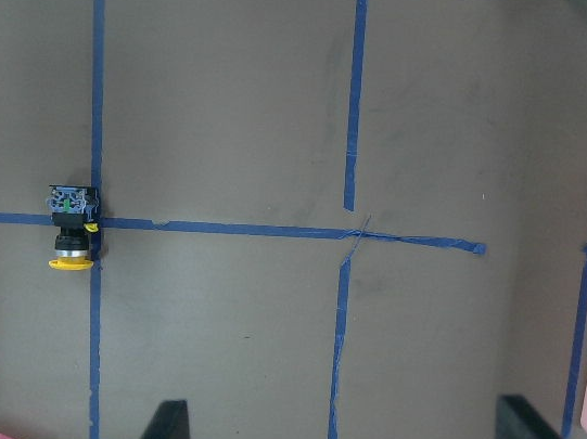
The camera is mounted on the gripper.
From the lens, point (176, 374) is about 502 millimeters away.
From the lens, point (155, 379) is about 503 millimeters away.
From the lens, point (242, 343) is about 497 millimeters away.
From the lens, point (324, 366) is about 498 millimeters away.
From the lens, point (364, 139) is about 474 millimeters away.
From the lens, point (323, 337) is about 495 millimeters away.
